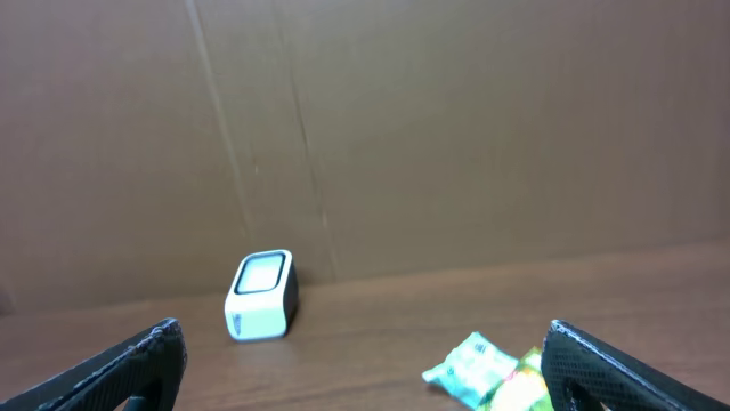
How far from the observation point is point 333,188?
2.125 ft

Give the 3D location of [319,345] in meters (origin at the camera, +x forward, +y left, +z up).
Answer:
(0.500, 0.057, -0.192)

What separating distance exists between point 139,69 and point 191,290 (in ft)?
1.402

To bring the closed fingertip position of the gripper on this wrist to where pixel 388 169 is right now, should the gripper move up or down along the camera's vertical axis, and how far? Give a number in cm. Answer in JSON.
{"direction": "up", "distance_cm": 9.2}

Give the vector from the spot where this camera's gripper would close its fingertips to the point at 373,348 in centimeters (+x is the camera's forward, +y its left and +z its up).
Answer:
(37.9, -1.5, -15.1)

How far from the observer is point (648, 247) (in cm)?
58.3

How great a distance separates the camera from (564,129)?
1.849 ft

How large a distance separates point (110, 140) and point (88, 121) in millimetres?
53

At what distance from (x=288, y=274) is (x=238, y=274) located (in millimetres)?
85

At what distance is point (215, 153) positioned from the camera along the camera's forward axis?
0.664 m

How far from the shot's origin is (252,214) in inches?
26.92

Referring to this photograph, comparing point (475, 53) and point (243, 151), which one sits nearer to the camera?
point (475, 53)

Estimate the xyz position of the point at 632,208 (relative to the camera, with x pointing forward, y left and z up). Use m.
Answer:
(0.578, -0.427, -0.007)

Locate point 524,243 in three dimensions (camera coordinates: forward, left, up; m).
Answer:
(0.620, -0.273, -0.067)

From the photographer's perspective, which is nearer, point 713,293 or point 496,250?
point 713,293

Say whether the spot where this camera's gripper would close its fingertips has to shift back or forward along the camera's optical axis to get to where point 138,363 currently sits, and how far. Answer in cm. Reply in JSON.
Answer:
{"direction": "back", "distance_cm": 1.9}

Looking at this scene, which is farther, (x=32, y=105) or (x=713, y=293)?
(x=32, y=105)

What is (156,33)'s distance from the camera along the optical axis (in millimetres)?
622

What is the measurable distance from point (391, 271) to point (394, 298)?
91 millimetres

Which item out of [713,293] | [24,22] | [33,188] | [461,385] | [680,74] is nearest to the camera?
[461,385]

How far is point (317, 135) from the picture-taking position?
62.7cm

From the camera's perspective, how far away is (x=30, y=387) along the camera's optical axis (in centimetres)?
53.5

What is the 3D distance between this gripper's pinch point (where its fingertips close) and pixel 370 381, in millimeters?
362

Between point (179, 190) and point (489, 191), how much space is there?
1.837 feet

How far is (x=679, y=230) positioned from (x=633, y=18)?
32.8cm

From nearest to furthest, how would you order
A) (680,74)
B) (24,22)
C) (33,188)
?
(680,74), (24,22), (33,188)

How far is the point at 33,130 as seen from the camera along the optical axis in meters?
0.709
